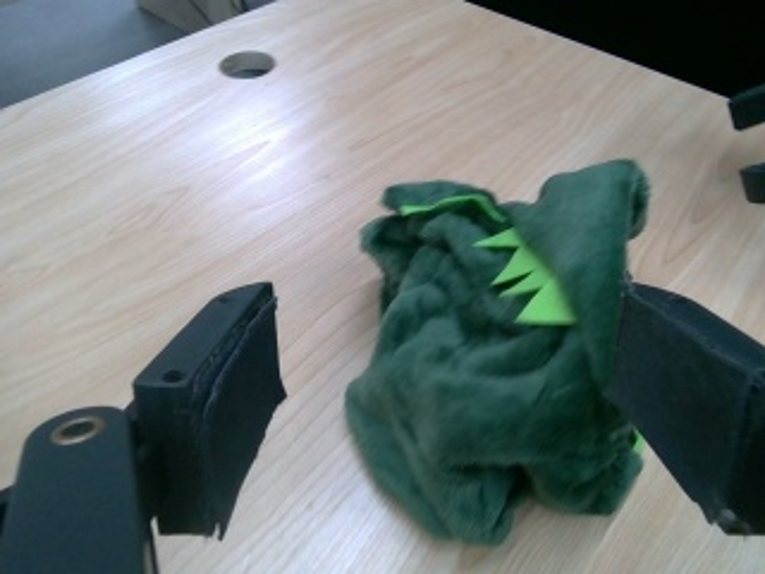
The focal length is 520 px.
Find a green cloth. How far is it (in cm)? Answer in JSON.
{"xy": [488, 426], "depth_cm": 16.8}
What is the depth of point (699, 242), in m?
0.33
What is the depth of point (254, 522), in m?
0.22
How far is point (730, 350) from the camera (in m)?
0.07
